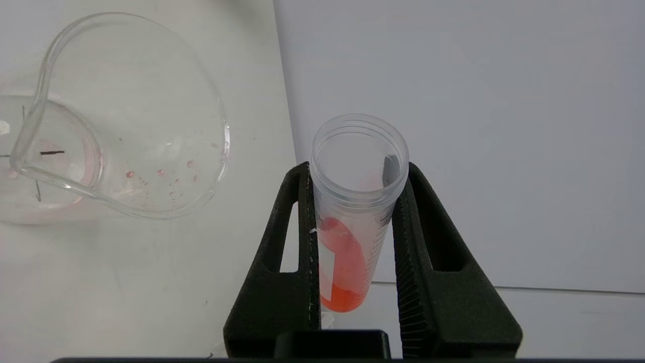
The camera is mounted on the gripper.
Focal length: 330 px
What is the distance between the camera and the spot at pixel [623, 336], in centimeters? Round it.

29

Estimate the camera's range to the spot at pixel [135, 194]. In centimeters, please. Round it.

22

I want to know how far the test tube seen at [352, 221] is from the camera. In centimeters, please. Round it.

11

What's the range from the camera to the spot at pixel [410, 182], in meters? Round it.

0.11

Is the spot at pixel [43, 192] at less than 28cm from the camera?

yep

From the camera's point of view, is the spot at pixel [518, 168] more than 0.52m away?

nope

